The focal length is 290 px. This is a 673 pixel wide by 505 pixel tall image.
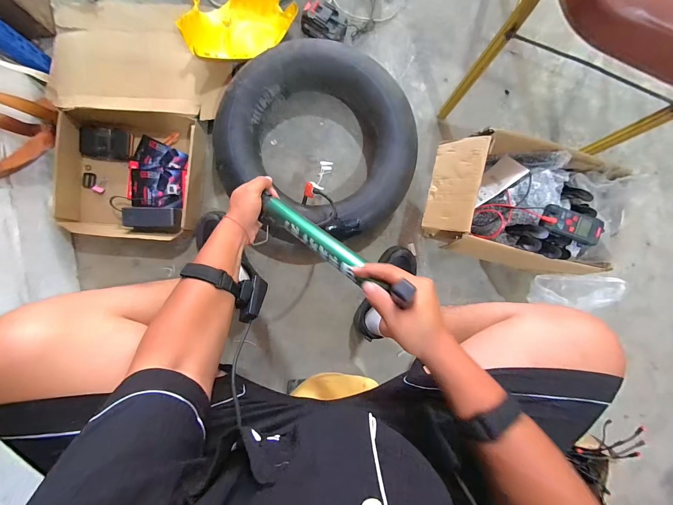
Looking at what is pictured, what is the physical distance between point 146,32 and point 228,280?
2.441 feet

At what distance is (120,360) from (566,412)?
589 mm

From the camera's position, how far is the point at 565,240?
621mm

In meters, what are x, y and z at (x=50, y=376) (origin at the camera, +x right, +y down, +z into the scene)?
(-0.289, 0.126, 0.293)

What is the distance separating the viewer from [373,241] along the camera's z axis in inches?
32.63

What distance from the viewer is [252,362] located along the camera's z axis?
801 mm

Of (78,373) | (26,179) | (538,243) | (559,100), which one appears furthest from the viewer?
(559,100)

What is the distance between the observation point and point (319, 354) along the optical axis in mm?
824

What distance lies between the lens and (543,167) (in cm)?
63.4

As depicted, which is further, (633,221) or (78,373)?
(633,221)

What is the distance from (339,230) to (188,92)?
0.54m

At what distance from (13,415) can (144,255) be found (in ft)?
1.70

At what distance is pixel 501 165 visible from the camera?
684 millimetres

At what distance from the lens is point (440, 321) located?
34.4cm

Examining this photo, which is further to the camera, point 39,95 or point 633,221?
point 633,221

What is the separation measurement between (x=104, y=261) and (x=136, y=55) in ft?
1.75

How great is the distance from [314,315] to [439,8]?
94.9 centimetres

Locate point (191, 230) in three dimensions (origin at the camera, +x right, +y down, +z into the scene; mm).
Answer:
(-382, -58, 762)

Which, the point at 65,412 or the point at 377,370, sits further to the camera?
the point at 377,370

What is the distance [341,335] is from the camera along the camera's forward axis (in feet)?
2.73

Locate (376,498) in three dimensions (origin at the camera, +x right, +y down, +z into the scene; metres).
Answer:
(0.032, 0.199, 0.234)

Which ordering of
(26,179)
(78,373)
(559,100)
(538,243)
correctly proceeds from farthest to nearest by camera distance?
(559,100) > (26,179) > (538,243) > (78,373)

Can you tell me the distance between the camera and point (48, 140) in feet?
2.31
